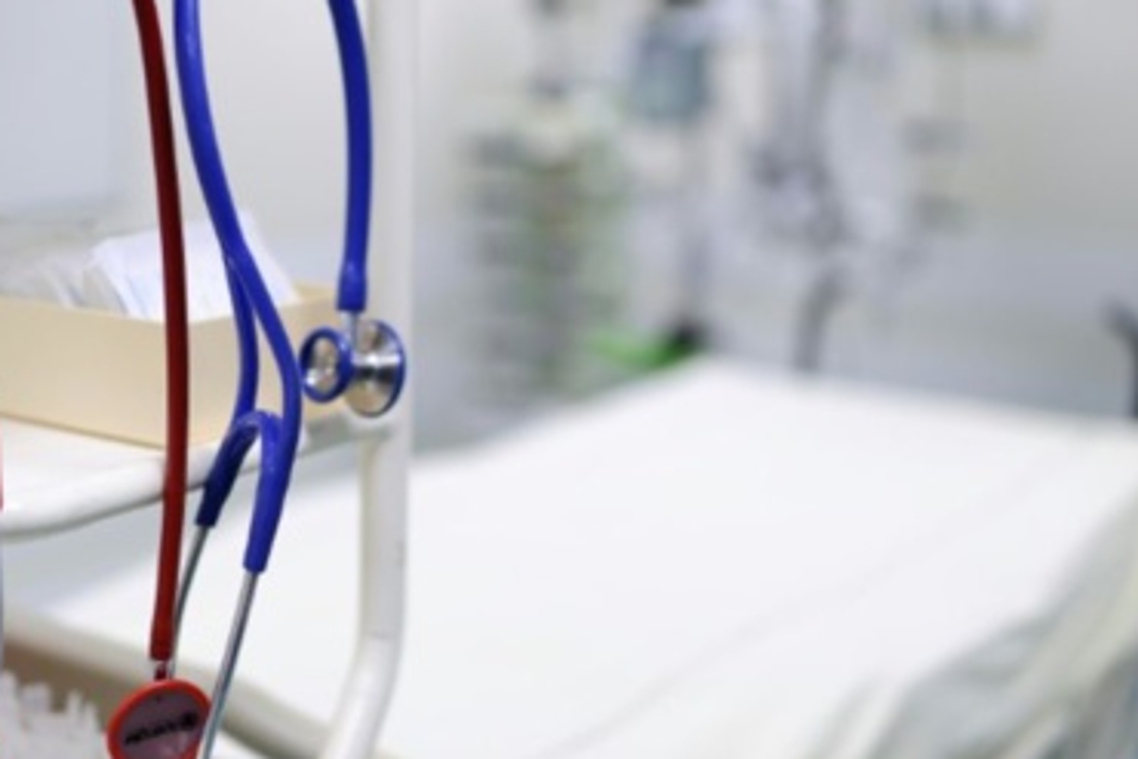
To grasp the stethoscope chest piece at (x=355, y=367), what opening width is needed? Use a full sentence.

Width-wise, the stethoscope chest piece at (x=355, y=367) comes in at 4.3 cm.

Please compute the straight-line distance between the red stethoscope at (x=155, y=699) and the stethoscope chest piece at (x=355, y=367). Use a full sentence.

The distance of the red stethoscope at (x=155, y=699) from the stethoscope chest piece at (x=355, y=367) is about 19.7 cm.

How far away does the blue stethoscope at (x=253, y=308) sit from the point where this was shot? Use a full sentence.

The blue stethoscope at (x=253, y=308) is at a depth of 107.2 cm.

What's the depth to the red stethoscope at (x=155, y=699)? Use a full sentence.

From the viewpoint of this photo, the red stethoscope at (x=155, y=699) is 104.1 cm away.

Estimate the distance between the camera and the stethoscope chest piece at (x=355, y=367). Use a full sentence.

From the viewpoint of this photo, the stethoscope chest piece at (x=355, y=367) is 114.9 cm away.

